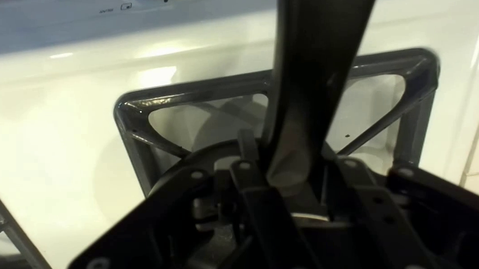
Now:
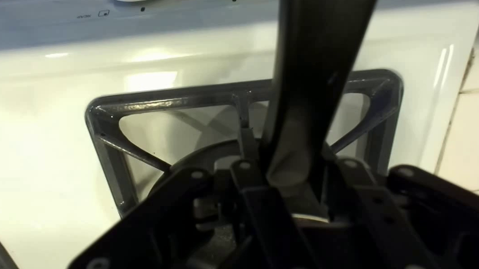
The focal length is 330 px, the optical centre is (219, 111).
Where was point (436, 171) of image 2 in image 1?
[471, 152]
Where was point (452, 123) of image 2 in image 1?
out of view
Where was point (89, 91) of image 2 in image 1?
[117, 86]
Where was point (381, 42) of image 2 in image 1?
[415, 20]
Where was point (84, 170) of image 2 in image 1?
[114, 167]
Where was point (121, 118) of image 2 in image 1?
[151, 113]
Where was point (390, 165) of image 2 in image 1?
[422, 150]
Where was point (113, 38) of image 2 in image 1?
[140, 32]
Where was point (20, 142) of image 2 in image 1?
[49, 142]
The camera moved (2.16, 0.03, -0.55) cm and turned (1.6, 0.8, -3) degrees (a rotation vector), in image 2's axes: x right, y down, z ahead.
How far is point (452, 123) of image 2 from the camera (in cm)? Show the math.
In image 1: out of view, so can't triangulate
Estimated depth ≈ 28.9 cm
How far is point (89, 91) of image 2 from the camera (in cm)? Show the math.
In image 1: (117, 86)
Lens distortion: small
Without the rotation = (117, 86) rotated by (-1.6, -0.8, 3) degrees = (113, 90)
Parallax in x = 113 − 89 = 24 px
Pixels from centre = 113 − 219 = -106 px
Depth = (focal length × move right − pixels from centre × move ahead) / parallax = (330 × 2.16 − (-106) × (-0.55)) / 24 = (712.8 − 58.3) / 24 = 654.5 / 24 = 27.3 cm
